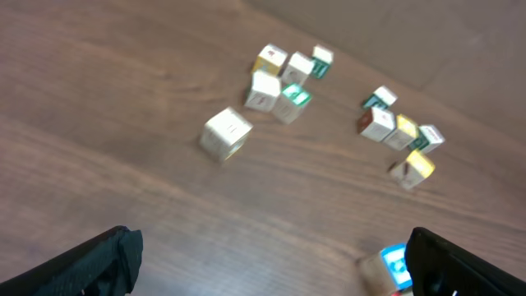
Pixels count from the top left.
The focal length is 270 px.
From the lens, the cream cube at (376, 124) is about 33.9 cm away.
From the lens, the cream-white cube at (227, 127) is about 23.3 cm away.
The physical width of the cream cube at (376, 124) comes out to 4.1 cm.
